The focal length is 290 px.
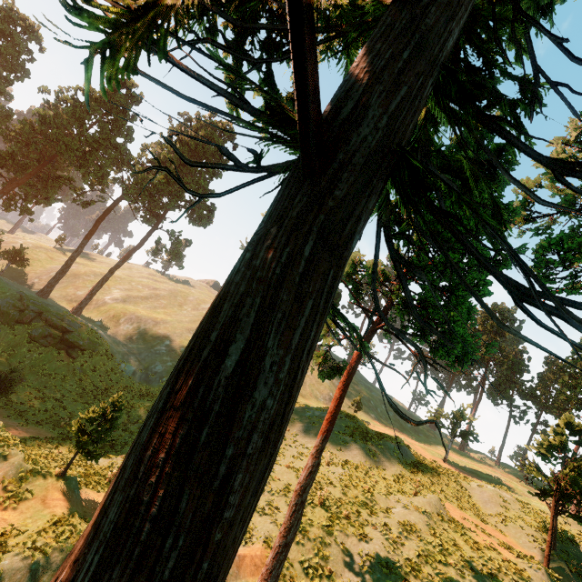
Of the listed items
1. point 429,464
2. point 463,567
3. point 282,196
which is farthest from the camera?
point 429,464

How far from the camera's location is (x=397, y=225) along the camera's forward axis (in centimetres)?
1388

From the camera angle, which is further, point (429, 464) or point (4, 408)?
point (429, 464)

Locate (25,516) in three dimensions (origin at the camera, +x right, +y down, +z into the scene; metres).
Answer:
(-9.09, 7.72, 9.95)

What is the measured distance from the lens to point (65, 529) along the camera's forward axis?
388 inches

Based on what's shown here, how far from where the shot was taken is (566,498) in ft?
62.4

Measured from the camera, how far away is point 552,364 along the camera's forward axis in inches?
2365

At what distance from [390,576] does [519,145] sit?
16.9 m

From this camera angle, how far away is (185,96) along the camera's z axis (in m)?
4.08

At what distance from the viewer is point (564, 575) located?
16641mm

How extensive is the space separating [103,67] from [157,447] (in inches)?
136

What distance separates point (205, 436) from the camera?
253 cm

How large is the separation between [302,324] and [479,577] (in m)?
18.7

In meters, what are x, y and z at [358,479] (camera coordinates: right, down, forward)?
(4.72, 13.14, 20.27)

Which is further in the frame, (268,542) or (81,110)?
(81,110)

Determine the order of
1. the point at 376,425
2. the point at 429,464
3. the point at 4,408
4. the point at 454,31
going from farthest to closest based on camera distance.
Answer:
1. the point at 376,425
2. the point at 429,464
3. the point at 4,408
4. the point at 454,31

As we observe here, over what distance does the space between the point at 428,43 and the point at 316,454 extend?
502 inches

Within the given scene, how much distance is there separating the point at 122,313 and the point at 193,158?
27651 mm

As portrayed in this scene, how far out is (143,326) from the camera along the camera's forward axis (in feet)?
141

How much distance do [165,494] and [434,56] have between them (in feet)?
21.2

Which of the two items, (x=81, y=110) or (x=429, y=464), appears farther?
(x=81, y=110)

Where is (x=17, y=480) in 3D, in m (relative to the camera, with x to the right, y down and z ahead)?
(-10.27, 7.13, 10.94)

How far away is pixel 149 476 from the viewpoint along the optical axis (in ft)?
8.14
